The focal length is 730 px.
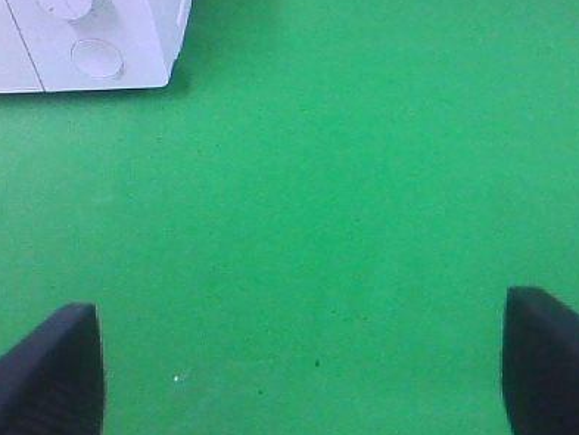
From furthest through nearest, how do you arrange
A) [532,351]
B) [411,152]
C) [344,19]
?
[344,19], [411,152], [532,351]

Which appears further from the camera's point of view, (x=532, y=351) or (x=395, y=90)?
(x=395, y=90)

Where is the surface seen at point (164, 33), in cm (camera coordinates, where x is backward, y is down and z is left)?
(-50.4, -12.8, 8.7)

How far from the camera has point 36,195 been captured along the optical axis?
49.5 cm

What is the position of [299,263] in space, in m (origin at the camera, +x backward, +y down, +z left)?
(-0.446, 0.027, -0.006)

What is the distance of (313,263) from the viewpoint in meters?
0.445

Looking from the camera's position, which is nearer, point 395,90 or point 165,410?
point 165,410

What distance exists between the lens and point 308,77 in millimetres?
547

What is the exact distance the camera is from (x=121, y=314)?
1.425 ft

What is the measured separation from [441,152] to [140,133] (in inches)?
8.31

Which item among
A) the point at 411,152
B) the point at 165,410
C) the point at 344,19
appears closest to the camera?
the point at 165,410

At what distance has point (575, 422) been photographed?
0.323ft

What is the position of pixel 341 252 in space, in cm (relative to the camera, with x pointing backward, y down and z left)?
(-44.8, 2.1, -3.1)

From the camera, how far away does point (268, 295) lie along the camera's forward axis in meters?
0.434

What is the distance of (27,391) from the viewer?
0.091 meters

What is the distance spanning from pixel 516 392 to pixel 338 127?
15.81 inches

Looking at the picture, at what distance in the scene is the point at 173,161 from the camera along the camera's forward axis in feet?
1.652

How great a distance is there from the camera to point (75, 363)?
0.347 feet

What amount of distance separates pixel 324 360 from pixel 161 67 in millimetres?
237

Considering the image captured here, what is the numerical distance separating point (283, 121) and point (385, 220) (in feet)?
0.365

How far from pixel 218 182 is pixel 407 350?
16.8 centimetres

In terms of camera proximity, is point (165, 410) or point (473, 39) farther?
point (473, 39)

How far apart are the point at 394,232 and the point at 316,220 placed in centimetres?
4.9
